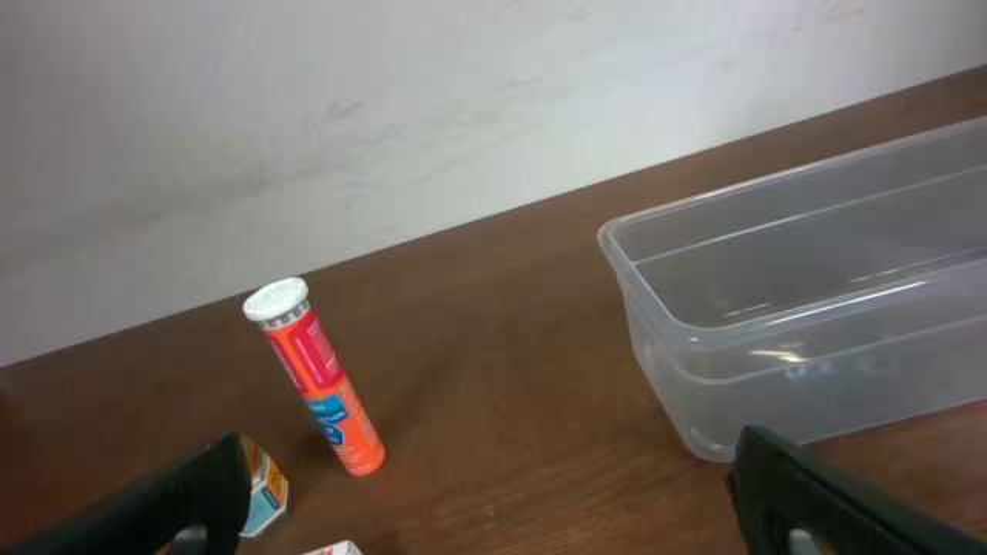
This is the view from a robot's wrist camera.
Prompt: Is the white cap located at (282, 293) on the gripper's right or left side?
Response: left

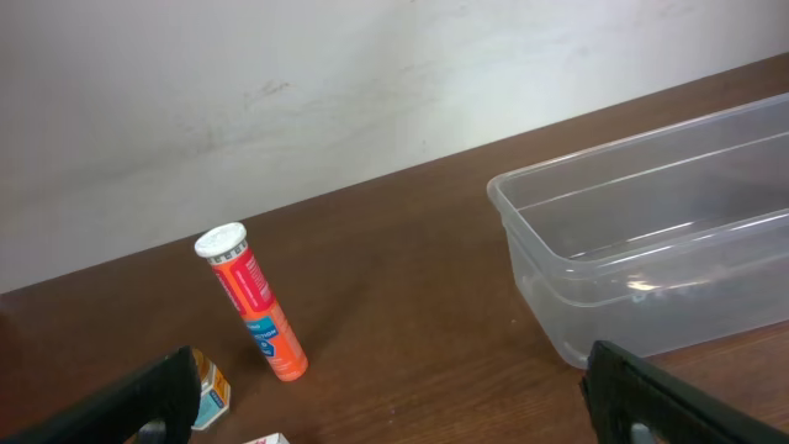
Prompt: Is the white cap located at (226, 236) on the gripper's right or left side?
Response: left

